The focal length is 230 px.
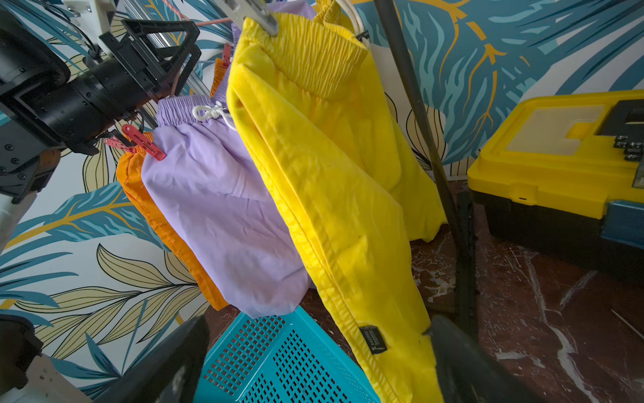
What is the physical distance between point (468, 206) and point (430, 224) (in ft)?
0.286

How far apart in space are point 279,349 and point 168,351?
0.502 m

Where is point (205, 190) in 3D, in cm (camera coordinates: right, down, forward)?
(-15.8, -1.1, 32.1)

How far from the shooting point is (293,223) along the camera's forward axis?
0.149 m

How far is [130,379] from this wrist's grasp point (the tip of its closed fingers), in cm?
6.2

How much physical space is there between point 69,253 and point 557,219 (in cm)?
98.3

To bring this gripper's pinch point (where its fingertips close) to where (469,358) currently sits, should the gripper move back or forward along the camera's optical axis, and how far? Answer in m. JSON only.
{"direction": "back", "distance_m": 0.023}

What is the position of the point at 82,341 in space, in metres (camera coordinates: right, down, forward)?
(-0.607, 0.345, 0.585)

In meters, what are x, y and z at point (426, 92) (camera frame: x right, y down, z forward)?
(0.242, -0.217, 0.497)

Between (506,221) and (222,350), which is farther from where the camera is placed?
(222,350)

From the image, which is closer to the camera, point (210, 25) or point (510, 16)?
point (510, 16)

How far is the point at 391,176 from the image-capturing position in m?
0.397

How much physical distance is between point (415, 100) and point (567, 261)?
1.107ft

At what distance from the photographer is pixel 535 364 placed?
294 mm

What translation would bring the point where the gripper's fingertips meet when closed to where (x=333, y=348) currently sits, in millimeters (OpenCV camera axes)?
(24, 154, 236)

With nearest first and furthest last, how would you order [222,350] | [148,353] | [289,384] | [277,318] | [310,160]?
1. [310,160]
2. [289,384]
3. [222,350]
4. [277,318]
5. [148,353]

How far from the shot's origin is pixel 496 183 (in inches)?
12.67

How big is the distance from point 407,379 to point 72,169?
829mm

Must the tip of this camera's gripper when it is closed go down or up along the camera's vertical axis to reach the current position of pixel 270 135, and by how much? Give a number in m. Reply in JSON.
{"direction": "up", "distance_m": 0.083}

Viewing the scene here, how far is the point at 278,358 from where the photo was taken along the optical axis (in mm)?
486

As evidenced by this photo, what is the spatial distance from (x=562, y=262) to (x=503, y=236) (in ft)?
0.252

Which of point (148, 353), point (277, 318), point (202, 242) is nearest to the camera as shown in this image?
point (202, 242)

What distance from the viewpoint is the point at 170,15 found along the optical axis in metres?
0.663

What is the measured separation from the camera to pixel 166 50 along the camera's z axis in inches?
11.63

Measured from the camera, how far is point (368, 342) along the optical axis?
190 millimetres

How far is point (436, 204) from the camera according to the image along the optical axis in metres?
0.490

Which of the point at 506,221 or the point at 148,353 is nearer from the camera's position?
the point at 506,221
